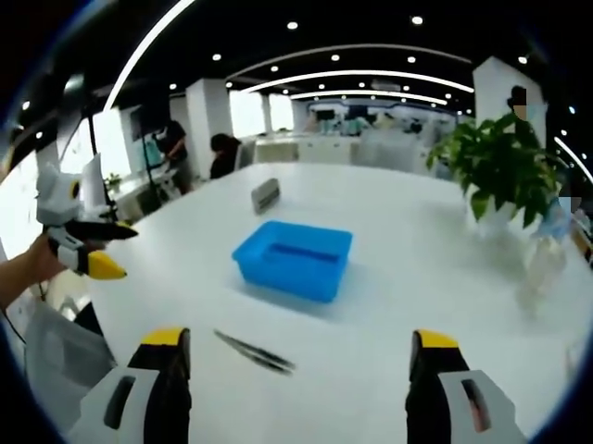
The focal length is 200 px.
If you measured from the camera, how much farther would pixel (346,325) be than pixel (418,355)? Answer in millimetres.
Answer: roughly 171 millimeters
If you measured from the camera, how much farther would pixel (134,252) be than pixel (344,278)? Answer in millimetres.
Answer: roughly 117 millimeters
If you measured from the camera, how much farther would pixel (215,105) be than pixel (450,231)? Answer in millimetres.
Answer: roughly 2732 millimeters
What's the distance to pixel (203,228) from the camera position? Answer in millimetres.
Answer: roughly 500 millimeters
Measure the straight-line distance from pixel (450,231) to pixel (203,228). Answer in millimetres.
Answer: roughly 661 millimeters
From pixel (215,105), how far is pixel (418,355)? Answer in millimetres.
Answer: roughly 4475 millimeters
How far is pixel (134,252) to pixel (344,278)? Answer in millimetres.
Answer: roughly 568 millimeters
